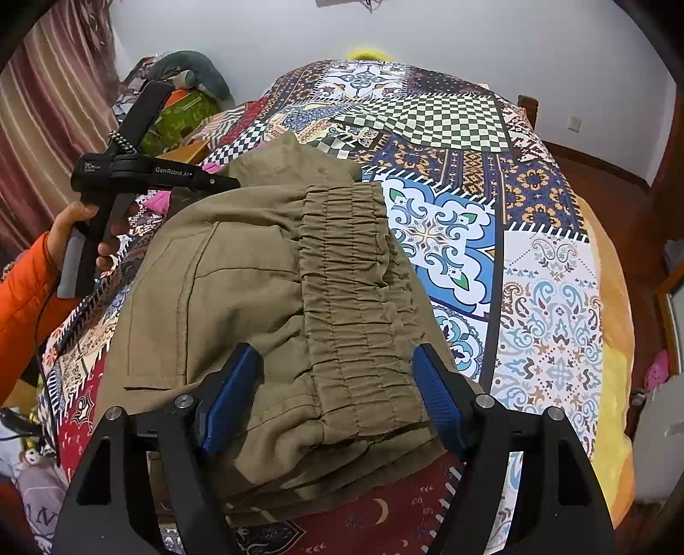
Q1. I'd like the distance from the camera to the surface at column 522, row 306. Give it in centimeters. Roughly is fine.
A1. 16cm

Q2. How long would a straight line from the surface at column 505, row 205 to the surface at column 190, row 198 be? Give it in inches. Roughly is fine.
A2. 12in

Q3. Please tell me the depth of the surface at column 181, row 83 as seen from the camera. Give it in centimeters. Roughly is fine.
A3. 104cm

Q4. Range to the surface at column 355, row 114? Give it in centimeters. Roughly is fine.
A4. 36cm

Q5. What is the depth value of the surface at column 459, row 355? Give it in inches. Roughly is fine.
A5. 6in

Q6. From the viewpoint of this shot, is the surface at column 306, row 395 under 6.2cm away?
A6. no

